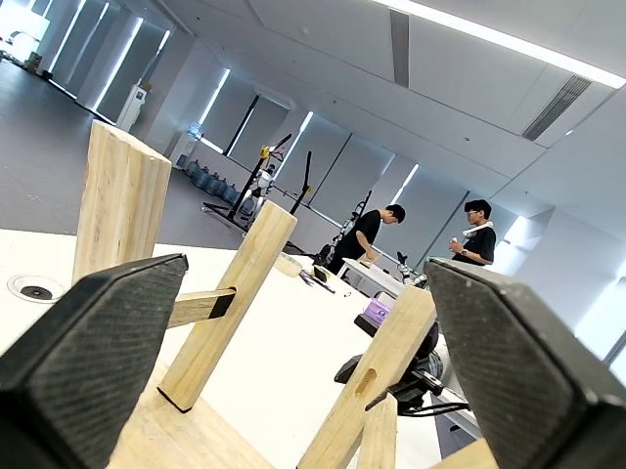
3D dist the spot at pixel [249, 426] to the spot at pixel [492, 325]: 34.6 centimeters
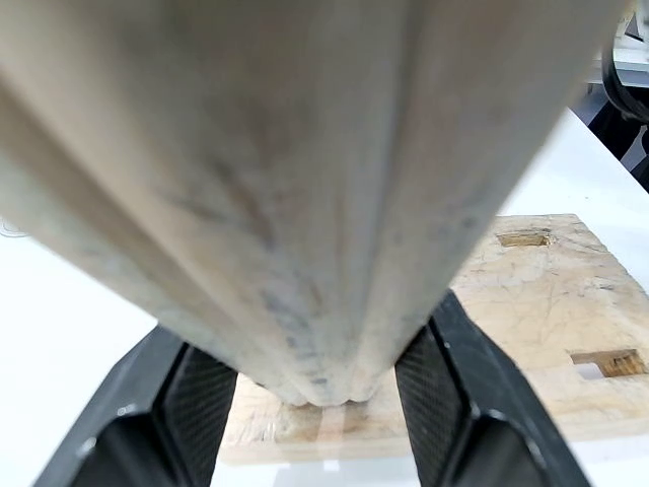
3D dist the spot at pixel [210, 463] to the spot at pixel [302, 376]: 2.7 centimeters
